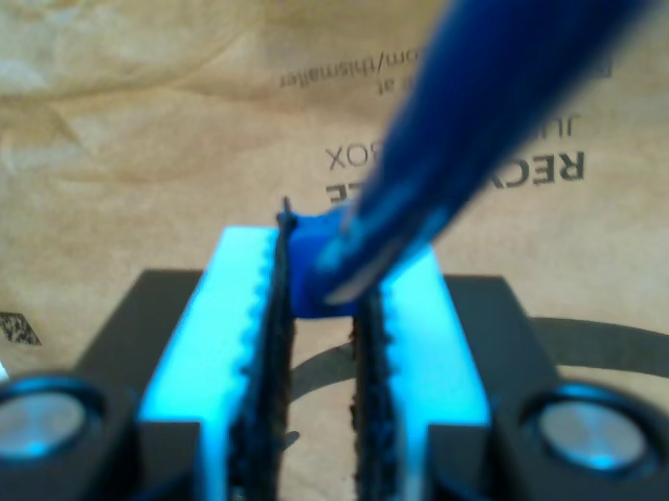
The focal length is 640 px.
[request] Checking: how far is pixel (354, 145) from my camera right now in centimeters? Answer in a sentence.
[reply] It's 21.4 centimetres away.
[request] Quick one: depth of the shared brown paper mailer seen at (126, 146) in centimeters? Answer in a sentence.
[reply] It's about 21.8 centimetres away.
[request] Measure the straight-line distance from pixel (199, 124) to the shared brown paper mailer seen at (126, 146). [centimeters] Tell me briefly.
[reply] About 2.7 centimetres apart.
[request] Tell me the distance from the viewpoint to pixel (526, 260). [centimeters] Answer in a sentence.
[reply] It's 23.5 centimetres away.
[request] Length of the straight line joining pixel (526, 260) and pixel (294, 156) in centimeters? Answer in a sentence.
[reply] That's roughly 9.3 centimetres.
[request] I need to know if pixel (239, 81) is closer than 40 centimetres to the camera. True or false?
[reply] True
